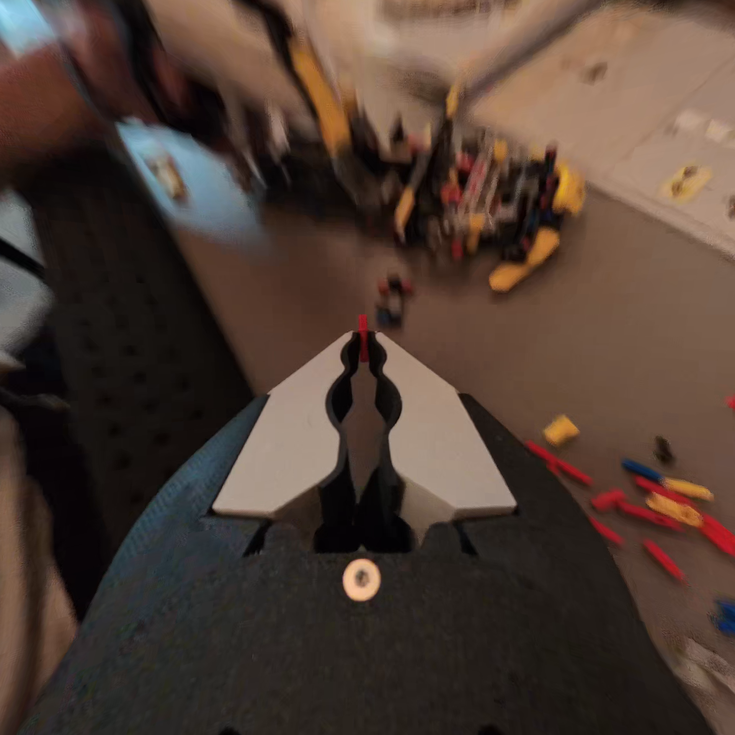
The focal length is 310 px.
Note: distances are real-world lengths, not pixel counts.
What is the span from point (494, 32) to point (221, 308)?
32.0 centimetres

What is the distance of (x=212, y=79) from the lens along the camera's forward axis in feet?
0.386

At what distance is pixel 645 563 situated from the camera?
14.4 cm

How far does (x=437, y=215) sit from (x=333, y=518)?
0.203m

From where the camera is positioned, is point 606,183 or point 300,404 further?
point 606,183

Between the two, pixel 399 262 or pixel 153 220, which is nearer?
pixel 399 262

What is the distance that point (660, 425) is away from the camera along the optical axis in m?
0.164

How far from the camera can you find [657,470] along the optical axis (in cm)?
15.7

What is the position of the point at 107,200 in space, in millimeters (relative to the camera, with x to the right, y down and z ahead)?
(-217, -139, 257)

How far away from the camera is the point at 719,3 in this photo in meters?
0.266

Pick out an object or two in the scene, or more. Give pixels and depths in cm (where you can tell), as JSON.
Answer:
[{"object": "red pin", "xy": [363, 336]}, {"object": "small black sub-assembly", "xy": [391, 296], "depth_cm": 20.8}]

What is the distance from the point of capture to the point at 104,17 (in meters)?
0.154

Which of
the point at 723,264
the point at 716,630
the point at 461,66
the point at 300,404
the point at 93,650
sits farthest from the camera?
the point at 461,66

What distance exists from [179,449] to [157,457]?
14 millimetres

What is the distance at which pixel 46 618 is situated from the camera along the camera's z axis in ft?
0.713

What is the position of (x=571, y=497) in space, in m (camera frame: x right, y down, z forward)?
(0.044, 0.028, 0.066)

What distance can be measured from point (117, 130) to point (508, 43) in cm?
36.9

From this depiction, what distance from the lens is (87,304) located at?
0.221m
